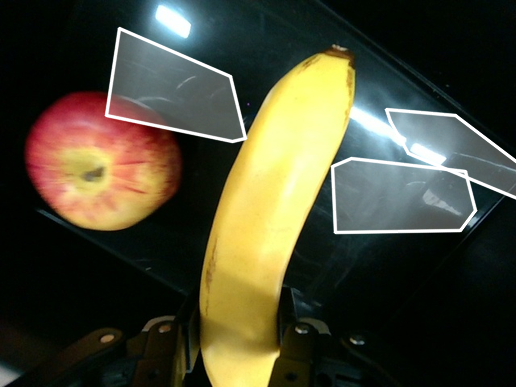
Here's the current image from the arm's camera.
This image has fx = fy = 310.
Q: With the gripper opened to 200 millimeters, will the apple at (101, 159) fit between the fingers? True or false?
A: True.
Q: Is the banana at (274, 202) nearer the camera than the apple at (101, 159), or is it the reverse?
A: The banana.
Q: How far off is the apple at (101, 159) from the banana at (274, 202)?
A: 87 millimeters.
